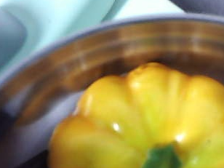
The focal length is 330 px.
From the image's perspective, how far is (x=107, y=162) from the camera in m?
0.10

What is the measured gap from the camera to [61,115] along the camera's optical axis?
0.419ft

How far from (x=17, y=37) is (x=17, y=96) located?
0.176 ft

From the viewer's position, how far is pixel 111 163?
101mm

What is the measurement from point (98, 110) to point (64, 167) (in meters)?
0.02

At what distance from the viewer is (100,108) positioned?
0.11 m

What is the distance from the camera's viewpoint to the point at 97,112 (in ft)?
0.35

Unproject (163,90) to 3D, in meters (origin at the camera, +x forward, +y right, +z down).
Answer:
(0.108, 0.017, 0.002)

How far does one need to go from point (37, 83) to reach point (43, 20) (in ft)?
0.19

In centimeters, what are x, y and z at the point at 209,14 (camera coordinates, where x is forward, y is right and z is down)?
(23.7, 7.2, -5.2)

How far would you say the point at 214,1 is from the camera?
237mm

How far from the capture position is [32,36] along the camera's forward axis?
15.8cm

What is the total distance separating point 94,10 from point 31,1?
30 mm

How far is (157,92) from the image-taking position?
0.11 metres

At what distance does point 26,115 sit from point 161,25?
0.06m

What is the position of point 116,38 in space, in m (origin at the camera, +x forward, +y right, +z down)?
(0.108, 0.001, -0.015)

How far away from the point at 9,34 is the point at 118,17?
0.204 feet

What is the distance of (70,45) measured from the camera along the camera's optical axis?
10.4cm

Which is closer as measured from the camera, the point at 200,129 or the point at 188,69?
the point at 200,129
